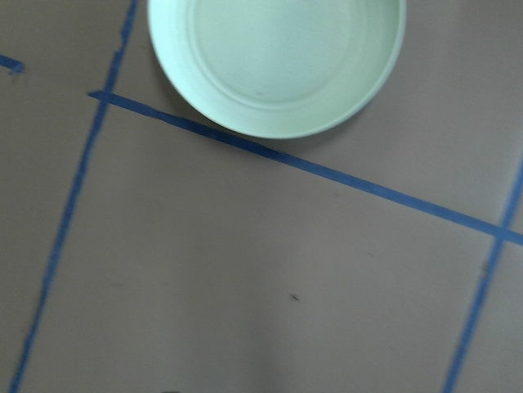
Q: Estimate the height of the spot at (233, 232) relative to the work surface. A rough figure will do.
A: 0.00 m.
